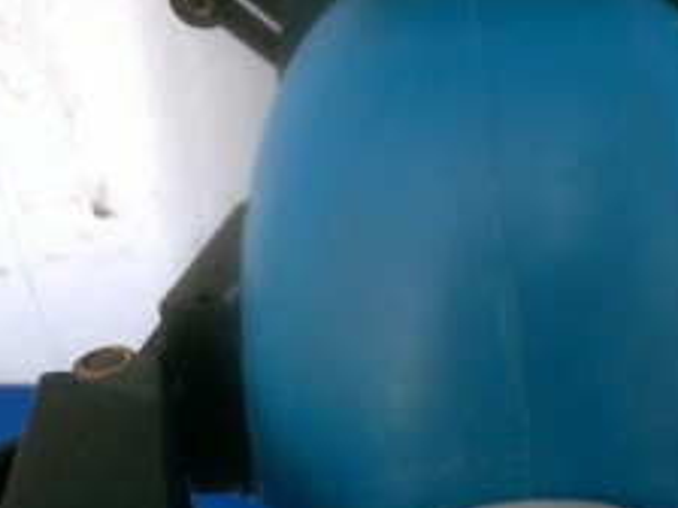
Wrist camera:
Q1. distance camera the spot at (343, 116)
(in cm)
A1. 7.2 centimetres

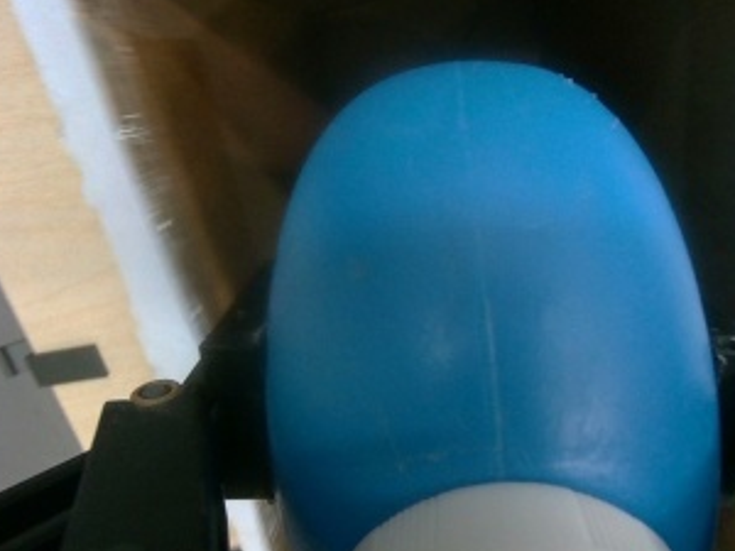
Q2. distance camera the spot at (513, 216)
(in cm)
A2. 6.7 centimetres

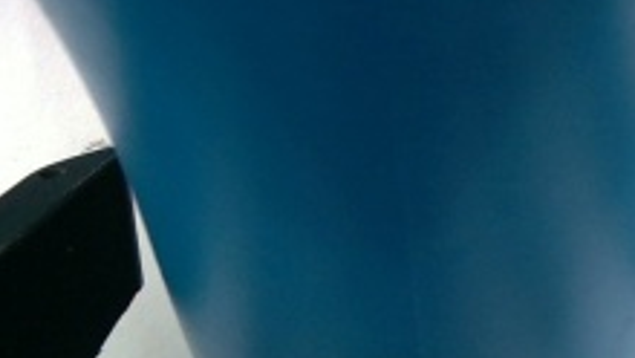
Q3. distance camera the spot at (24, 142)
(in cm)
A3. 20.8 centimetres

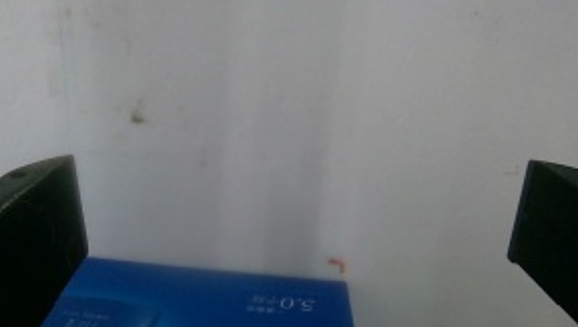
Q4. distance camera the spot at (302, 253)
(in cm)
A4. 24.7 centimetres

